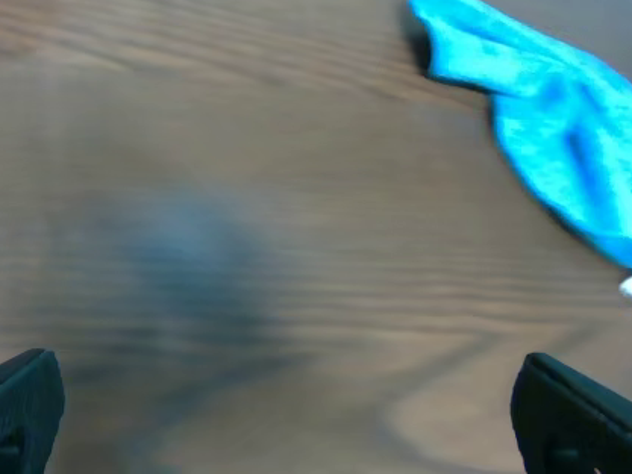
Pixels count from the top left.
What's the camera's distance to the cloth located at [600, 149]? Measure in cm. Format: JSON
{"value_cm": 38.6}

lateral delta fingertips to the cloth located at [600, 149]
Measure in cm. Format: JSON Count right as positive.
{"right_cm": 25.1}

